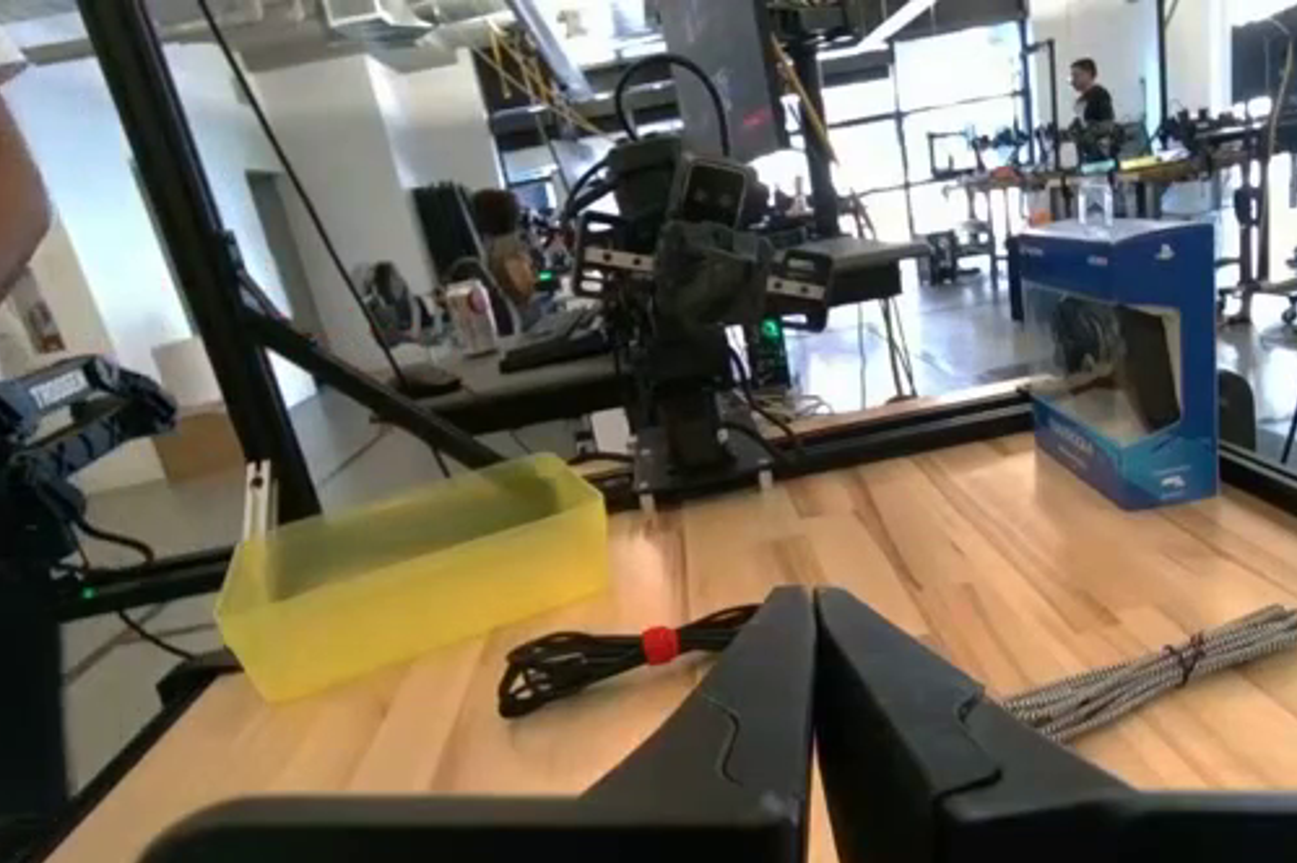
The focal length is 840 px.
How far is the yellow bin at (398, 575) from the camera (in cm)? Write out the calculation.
Actual span ≈ 24.4 cm
Edge pixels: (224, 634), (601, 508)
Span in pixels = √((601 − 224)² + (634 − 508)²) = 397 px
Depth = focal length × actual span / span in pixels = 840 × 24.4 / 397 = 51.6 cm
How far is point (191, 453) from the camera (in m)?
4.934
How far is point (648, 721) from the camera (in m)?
0.443
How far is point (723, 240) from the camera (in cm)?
57.5
